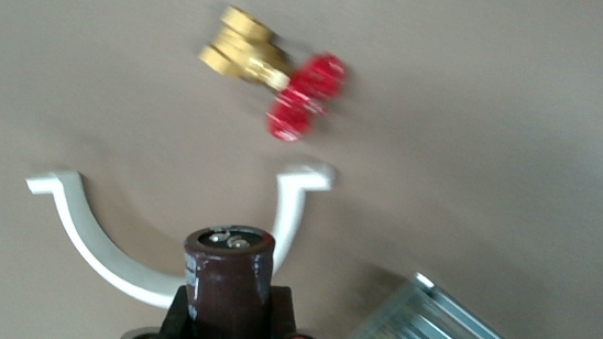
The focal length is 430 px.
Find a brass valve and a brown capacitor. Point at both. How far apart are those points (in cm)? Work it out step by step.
Brass valve: at (242, 52), depth ≈ 22.9 cm
Brown capacitor: at (228, 259), depth ≈ 12.7 cm
Gap across the image ≈ 8.9 cm
Depth gap = 22.9 − 12.7 = 10.2 cm
Total distance = √(gap across the image² + depth gap²) = √(8.9² + 10.2²) = 13.5 cm
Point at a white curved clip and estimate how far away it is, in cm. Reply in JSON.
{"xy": [147, 285], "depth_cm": 29.1}
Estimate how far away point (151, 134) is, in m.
0.279
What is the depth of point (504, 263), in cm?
25.2
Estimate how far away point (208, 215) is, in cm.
28.5
